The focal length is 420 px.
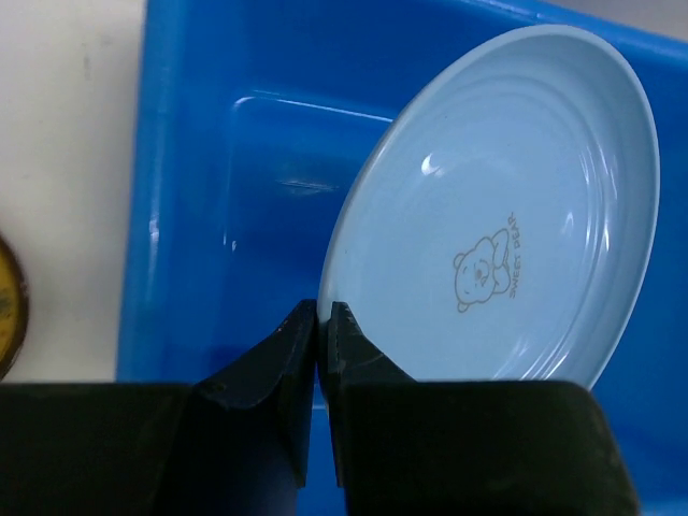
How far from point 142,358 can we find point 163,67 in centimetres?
12.3

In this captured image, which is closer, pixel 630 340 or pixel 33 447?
pixel 33 447

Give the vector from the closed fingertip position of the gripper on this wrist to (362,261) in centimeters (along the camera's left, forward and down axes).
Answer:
(-1.2, 1.2, -1.7)

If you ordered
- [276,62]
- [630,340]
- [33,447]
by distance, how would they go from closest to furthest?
[33,447] < [276,62] < [630,340]

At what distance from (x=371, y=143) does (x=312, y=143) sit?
0.05 metres

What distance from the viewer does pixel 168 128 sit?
0.595 feet

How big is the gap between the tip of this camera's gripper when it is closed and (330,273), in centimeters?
1.7

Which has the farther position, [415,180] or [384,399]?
[415,180]

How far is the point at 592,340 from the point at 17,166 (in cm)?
35.9

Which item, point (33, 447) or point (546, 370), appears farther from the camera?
point (546, 370)

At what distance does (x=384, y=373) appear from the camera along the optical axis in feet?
0.28

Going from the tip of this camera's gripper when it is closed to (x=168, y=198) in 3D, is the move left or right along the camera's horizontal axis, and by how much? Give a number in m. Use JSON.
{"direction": "left", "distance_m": 0.072}

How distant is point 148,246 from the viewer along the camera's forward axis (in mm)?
175

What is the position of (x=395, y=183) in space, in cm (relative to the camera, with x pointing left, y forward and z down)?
(-1.8, 15.6, -3.0)

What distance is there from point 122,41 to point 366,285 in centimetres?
25.3

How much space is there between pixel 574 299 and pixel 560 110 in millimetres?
102

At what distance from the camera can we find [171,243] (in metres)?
0.19

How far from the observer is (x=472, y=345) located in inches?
8.06

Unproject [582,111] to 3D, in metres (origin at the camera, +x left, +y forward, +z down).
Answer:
(-0.102, 0.180, -0.066)

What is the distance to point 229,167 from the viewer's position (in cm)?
29.2

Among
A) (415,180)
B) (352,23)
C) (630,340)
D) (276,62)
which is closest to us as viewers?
(415,180)

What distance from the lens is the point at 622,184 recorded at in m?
0.21

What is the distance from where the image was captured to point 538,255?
0.668ft

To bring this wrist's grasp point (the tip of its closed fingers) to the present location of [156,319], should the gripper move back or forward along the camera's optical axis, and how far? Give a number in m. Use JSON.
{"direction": "forward", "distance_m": 0.028}

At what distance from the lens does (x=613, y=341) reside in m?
0.22

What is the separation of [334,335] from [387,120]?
0.26 m

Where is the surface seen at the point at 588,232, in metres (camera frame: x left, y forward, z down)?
(-0.124, 0.213, -0.016)
